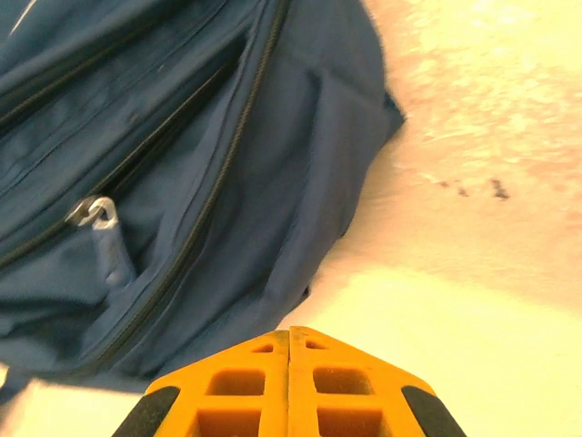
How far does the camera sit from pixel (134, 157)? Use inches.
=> About 6.9in.
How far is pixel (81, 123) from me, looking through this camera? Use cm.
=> 18.0cm from the camera.
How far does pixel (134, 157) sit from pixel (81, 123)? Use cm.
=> 3.6cm or so.
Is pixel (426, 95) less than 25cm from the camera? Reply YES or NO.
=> YES
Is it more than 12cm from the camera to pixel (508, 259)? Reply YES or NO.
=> YES
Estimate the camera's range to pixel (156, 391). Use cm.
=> Depth: 6.2cm.
